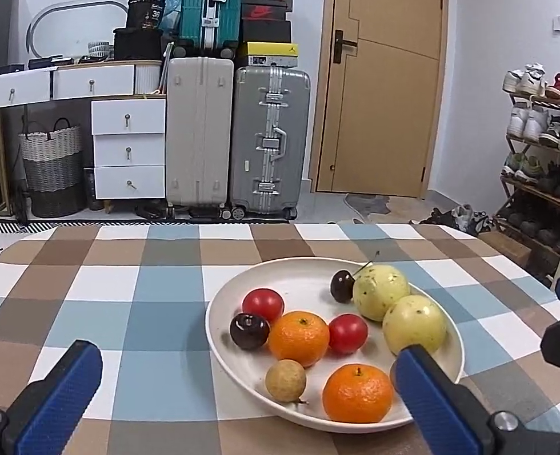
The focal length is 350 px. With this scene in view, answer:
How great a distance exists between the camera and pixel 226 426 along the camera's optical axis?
182 mm

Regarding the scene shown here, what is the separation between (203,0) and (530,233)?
185.1 centimetres

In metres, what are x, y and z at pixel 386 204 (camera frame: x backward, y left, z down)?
(-2.328, -0.725, -0.159)

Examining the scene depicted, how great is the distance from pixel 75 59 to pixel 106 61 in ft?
0.68

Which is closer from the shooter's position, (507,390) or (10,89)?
(507,390)

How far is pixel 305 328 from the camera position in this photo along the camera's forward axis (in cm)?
22.4

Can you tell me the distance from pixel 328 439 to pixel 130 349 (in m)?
0.15

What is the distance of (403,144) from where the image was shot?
95.98 inches

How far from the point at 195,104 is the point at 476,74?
189.0 cm

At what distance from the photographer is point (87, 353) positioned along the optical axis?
89mm

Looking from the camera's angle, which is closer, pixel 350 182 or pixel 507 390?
pixel 507 390

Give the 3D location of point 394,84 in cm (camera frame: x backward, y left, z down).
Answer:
(-223.8, -81.7, -100.4)

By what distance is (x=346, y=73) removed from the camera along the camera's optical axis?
213.2 centimetres

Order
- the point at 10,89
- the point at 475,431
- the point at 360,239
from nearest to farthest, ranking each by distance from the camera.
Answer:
the point at 475,431 → the point at 360,239 → the point at 10,89

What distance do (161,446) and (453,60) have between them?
112.68 inches

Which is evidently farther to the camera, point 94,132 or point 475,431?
point 94,132

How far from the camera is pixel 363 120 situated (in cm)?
228.8

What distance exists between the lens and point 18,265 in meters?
0.30

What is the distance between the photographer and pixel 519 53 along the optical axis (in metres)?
1.56

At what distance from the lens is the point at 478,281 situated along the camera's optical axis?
0.39m

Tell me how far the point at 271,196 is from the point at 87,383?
1.65 m

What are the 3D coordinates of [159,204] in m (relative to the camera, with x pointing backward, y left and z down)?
(-1.685, 0.601, -0.121)

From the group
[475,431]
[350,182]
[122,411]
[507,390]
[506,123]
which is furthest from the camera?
[350,182]
